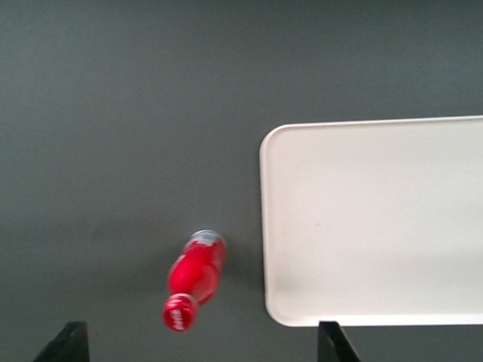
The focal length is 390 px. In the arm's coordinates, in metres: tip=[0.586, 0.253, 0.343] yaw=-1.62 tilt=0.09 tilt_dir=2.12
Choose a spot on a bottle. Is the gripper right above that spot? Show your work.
Bottle: at (195, 281)
Going straight down, the gripper lands at: (238, 185)
Error right in the image ≈ -0.038 m
Error up in the image ≈ -0.078 m
Image right, in the arm's axes = (cos(yaw), sin(yaw)) = (cos(-1.62), sin(-1.62)) = (-0.049, -0.999)
Image up, in the arm's axes = (-sin(yaw), cos(yaw)) = (0.999, -0.049)
Move = error right × image right + error up × image up = -0.038 × (-0.049, -0.999) + (-0.078) × (0.999, -0.049) = (-0.076, 0.042) m
Goal = tip + move = (0.586, 0.253) + (-0.076, 0.042) = (0.510, 0.295) m
Distance to move = √((-0.076)² + 0.042²) = 0.087 m
Lined up (within 0.02 m)? 0.087 ≥ 0.02, so no
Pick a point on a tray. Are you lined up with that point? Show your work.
Tray: at (400, 214)
Going straight down, the gripper lands at: (238, 185)
Error right in the image ≈ 0.206 m
Error up in the image ≈ -0.039 m
Image right, in the arm's axes = (cos(yaw), sin(yaw)) = (cos(-1.62), sin(-1.62)) = (-0.049, -0.999)
Image up, in the arm's axes = (-sin(yaw), cos(yaw)) = (0.999, -0.049)
Move = error right × image right + error up × image up = 0.206 × (-0.049, -0.999) + (-0.039) × (0.999, -0.049) = (-0.049, -0.204) m
Goal = tip + move = (0.586, 0.253) + (-0.049, -0.204) = (0.537, 0.049) m
Distance to move = √((-0.049)² + (-0.204)²) = 0.210 m
Lined up (within 0.02 m)? 0.210 ≥ 0.02, so no
